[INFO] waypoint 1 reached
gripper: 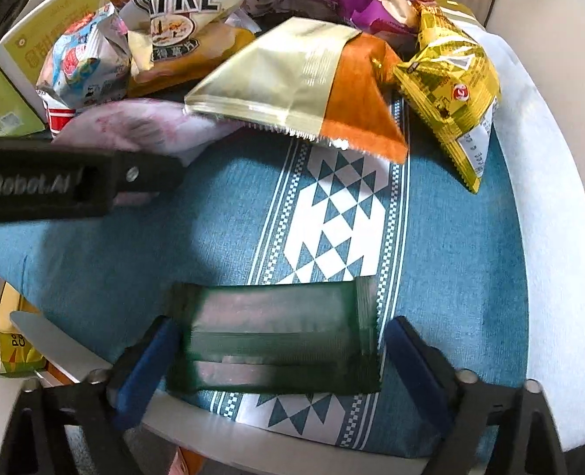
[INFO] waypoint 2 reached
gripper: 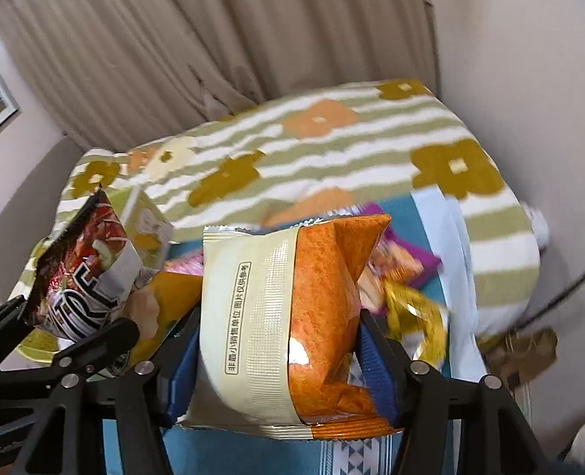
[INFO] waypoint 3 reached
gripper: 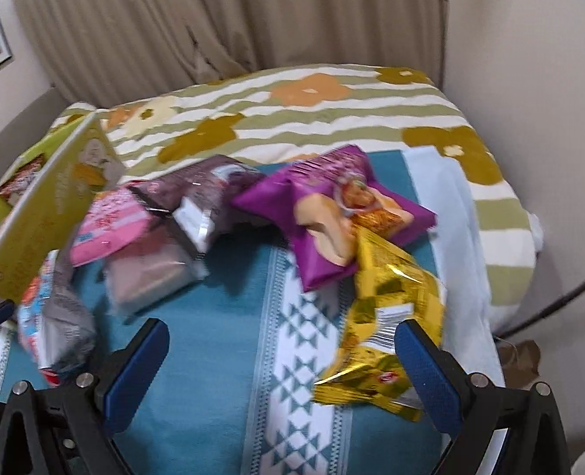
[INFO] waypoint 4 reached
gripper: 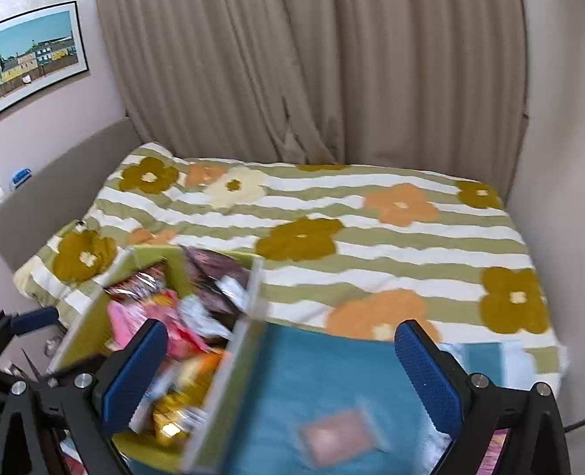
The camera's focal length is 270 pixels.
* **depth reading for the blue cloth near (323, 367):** 328 millimetres
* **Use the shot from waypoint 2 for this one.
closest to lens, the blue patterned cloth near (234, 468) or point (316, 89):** the blue patterned cloth near (234, 468)
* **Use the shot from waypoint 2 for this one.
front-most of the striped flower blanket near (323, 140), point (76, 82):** the striped flower blanket near (323, 140)
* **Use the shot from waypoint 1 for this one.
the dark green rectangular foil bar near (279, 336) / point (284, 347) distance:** 5 millimetres
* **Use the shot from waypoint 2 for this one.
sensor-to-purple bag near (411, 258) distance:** 236 millimetres
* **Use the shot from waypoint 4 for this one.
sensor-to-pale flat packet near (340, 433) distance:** 253 millimetres
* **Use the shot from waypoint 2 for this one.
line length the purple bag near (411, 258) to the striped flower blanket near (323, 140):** 624 millimetres
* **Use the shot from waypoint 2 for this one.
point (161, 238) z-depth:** 385 millimetres
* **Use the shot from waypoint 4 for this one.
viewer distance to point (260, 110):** 1112 millimetres
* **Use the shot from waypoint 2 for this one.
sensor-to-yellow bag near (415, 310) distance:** 201 millimetres
